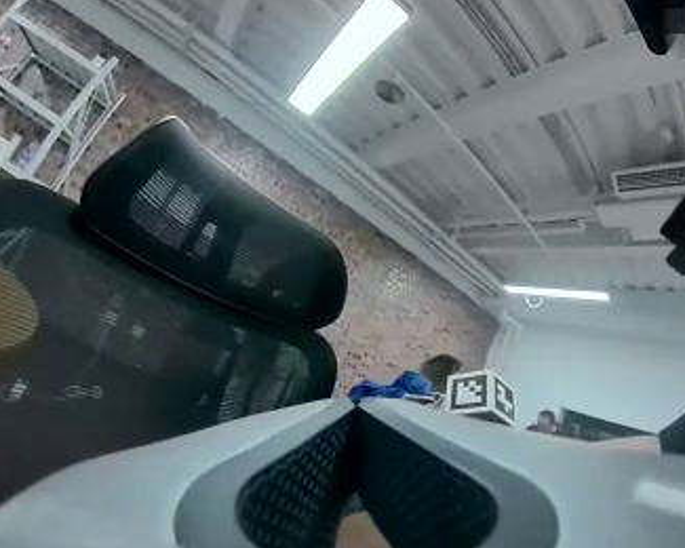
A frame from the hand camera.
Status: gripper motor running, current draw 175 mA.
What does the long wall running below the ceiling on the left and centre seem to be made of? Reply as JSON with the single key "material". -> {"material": "brick"}
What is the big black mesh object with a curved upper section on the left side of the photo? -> It is an office chair with a headrest.
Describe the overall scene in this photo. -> This is a tilted, upward-looking view of an indoor workspace, with the gripper's pale fingers along the bottom edge. The room has a white ceiling with beams and bright strip lights, and dark seating fills much of the left side. In the background there is a cube with black-and-white square markers, and a person is partly visible at the lower right.
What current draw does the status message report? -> 175 mA
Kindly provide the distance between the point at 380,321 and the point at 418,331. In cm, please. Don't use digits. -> Sixty-three centimetres
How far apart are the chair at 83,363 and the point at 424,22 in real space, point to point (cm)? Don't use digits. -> Two hundred twenty centimetres
